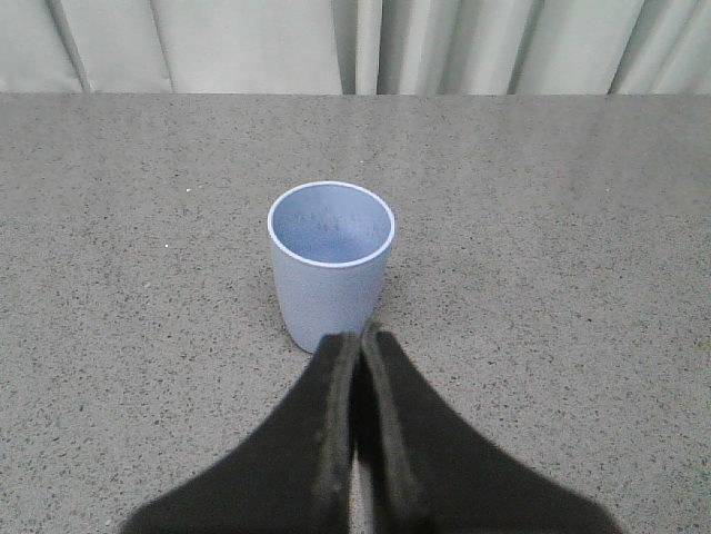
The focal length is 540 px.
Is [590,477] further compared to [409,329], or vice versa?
[409,329]

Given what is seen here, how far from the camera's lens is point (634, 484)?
33.5 centimetres

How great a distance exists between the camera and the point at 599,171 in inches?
22.88

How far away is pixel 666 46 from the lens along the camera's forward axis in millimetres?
685

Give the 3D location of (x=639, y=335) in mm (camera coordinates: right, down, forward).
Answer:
(216, 71, 420)

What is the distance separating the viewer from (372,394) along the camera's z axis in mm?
96

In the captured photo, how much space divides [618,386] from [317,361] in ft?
1.143

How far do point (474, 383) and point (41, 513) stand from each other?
270 mm

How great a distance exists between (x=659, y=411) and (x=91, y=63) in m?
0.611

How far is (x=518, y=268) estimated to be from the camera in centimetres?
46.5

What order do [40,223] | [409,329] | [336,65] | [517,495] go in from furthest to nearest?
[336,65]
[40,223]
[409,329]
[517,495]

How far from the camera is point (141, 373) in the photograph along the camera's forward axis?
1.192 feet

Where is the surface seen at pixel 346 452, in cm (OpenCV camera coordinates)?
(-0.2, 3.1, 8.0)

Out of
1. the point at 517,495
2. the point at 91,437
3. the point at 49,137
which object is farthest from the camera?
the point at 49,137

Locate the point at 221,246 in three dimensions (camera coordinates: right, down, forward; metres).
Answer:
(-0.113, 0.003, 0.455)

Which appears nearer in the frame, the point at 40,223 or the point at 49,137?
the point at 40,223

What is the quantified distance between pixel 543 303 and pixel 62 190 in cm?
42.6

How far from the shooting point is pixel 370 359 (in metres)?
0.104

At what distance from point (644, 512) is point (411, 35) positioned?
1.715 ft

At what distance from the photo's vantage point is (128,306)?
0.403 metres

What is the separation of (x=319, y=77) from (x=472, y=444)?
1.997ft

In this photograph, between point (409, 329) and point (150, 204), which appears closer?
point (409, 329)

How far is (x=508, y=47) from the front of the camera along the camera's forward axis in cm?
65.4
